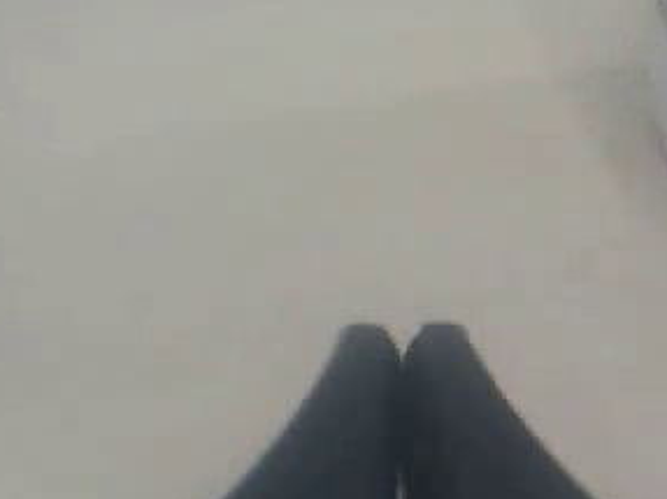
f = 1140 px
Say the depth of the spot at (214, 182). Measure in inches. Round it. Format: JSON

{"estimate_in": 19}

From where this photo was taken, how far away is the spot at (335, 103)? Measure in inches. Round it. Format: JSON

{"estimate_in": 21}

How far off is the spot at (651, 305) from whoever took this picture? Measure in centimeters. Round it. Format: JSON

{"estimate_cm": 40}

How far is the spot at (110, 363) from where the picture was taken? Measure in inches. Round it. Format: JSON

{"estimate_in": 16}

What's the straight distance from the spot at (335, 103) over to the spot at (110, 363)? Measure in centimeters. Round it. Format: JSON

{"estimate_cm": 18}

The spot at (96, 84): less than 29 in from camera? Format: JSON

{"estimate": true}

